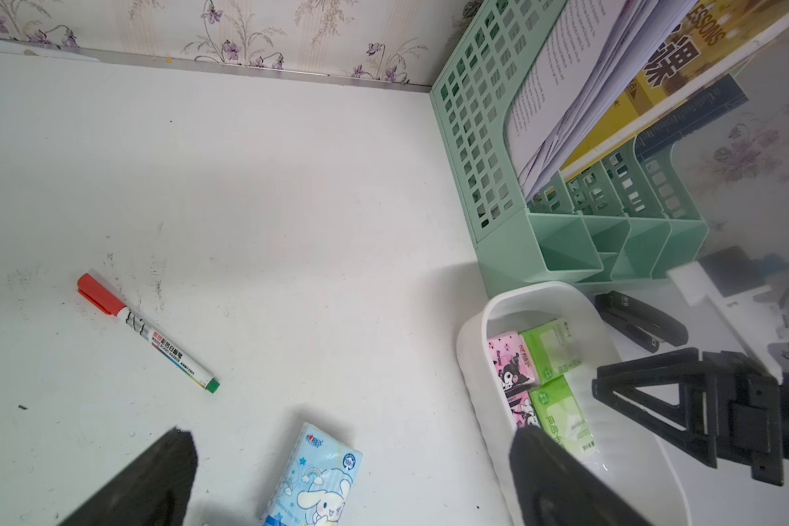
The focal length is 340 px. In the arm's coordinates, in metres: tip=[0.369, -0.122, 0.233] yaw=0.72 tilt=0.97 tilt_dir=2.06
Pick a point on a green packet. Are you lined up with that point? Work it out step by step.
Green packet: at (549, 345)
Where the gripper would land if lowered vertically: (272, 435)
Offset right in the image: about 0.282 m
Offset up in the image: about 0.082 m
Image right, in the arm's axes = (cos(yaw), sin(yaw)) = (cos(0.72), sin(0.72)) = (0.752, 0.659)
Image up, in the arm's axes = (-sin(yaw), cos(yaw)) = (-0.659, 0.752)
Move = offset right * image right + offset up * image up = 0.282 * (0.752, 0.659) + 0.082 * (-0.659, 0.752) = (0.158, 0.248) m
New position = tip + move = (0.369, -0.122) + (0.158, 0.248) = (0.527, 0.126) m
Distance to move = sqrt(0.158^2 + 0.248^2) = 0.294 m
Lined up (within 0.02 m)? 0.294 >= 0.02, so no
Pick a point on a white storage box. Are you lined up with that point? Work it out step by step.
White storage box: at (629, 463)
Where the gripper would land if lowered vertically: (272, 435)
Offset right in the image: about 0.359 m
Offset up in the image: about -0.025 m
Image right, in the arm's axes = (cos(yaw), sin(yaw)) = (cos(0.72), sin(0.72)) = (0.752, 0.659)
Image up, in the arm's axes = (-sin(yaw), cos(yaw)) = (-0.659, 0.752)
Move = offset right * image right + offset up * image up = 0.359 * (0.752, 0.659) + (-0.025) * (-0.659, 0.752) = (0.286, 0.218) m
New position = tip + move = (0.369, -0.122) + (0.286, 0.218) = (0.655, 0.096) m
Distance to move = sqrt(0.286^2 + 0.218^2) = 0.360 m
Lined up (within 0.02 m)? 0.360 >= 0.02, so no
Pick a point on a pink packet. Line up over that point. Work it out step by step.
Pink packet: at (516, 374)
Where the gripper would land if lowered vertically: (272, 435)
Offset right in the image: about 0.235 m
Offset up in the image: about 0.052 m
Image right, in the arm's axes = (cos(yaw), sin(yaw)) = (cos(0.72), sin(0.72)) = (0.752, 0.659)
Image up, in the arm's axes = (-sin(yaw), cos(yaw)) = (-0.659, 0.752)
Move = offset right * image right + offset up * image up = 0.235 * (0.752, 0.659) + 0.052 * (-0.659, 0.752) = (0.142, 0.194) m
New position = tip + move = (0.369, -0.122) + (0.142, 0.194) = (0.511, 0.072) m
Distance to move = sqrt(0.142^2 + 0.194^2) = 0.240 m
Lined up to begin with (within 0.02 m)? 0.240 >= 0.02, so no
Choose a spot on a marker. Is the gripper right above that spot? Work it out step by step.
Marker: at (93, 290)
Where the gripper would land if lowered vertically: (272, 435)
Offset right in the image: about -0.158 m
Offset up in the image: about 0.102 m
Image right, in the arm's axes = (cos(yaw), sin(yaw)) = (cos(0.72), sin(0.72)) = (0.752, 0.659)
Image up, in the arm's axes = (-sin(yaw), cos(yaw)) = (-0.659, 0.752)
Move = offset right * image right + offset up * image up = -0.158 * (0.752, 0.659) + 0.102 * (-0.659, 0.752) = (-0.186, -0.027) m
New position = tip + move = (0.369, -0.122) + (-0.186, -0.027) = (0.183, -0.149) m
Distance to move = sqrt((-0.186)^2 + (-0.027)^2) = 0.188 m
Lined up (within 0.02 m)? 0.188 >= 0.02, so no
